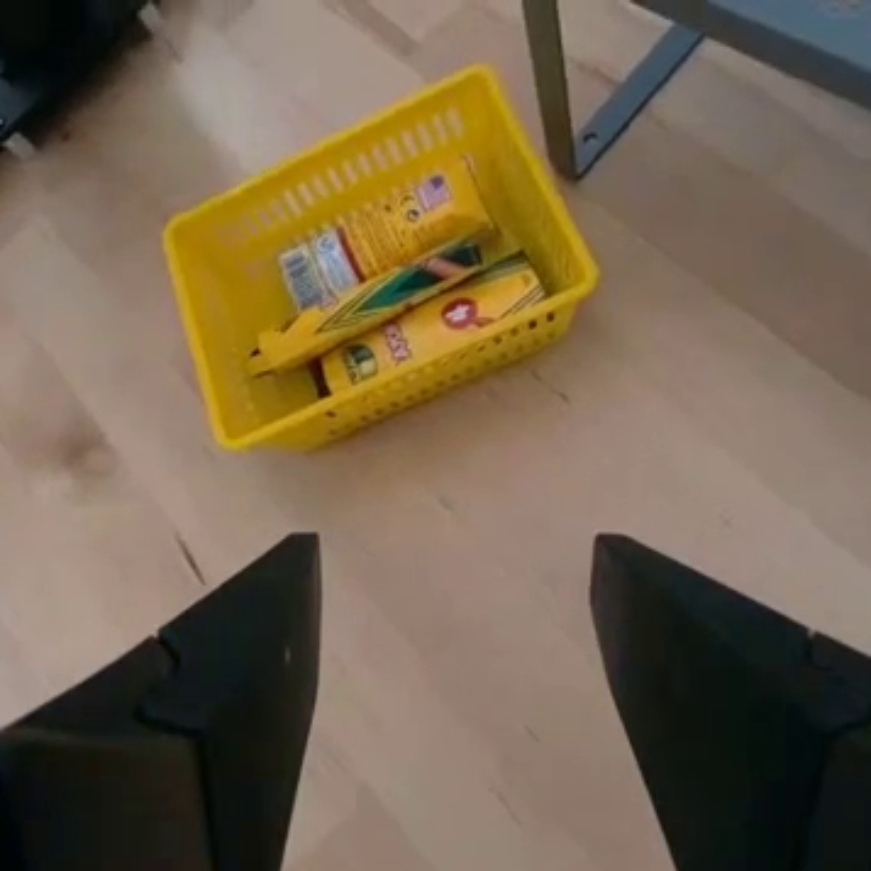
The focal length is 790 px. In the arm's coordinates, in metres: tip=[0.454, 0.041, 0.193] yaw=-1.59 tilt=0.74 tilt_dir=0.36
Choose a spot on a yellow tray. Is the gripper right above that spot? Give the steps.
Yellow tray: pixel (225, 240)
Going straight down, the gripper lands at: (598, 650)
Gap right in the image: about -0.143 m
Gap up in the image: about 0.175 m
Image right, in the arm's axes = (cos(yaw), sin(yaw)) = (cos(-1.59), sin(-1.59)) = (-0.019, -1.000)
Image up, in the arm's axes = (-sin(yaw), cos(yaw)) = (1.000, -0.019)
Move = gap right * image right + gap up * image up = -0.143 * (-0.019, -1.000) + 0.175 * (1.000, -0.019) = (0.178, 0.140) m
New position = tip + move = (0.454, 0.041) + (0.178, 0.140) = (0.632, 0.181) m
Distance to move = sqrt(0.178^2 + 0.140^2) = 0.226 m
Lined up (within 0.02 m)? 0.226 >= 0.02, so no
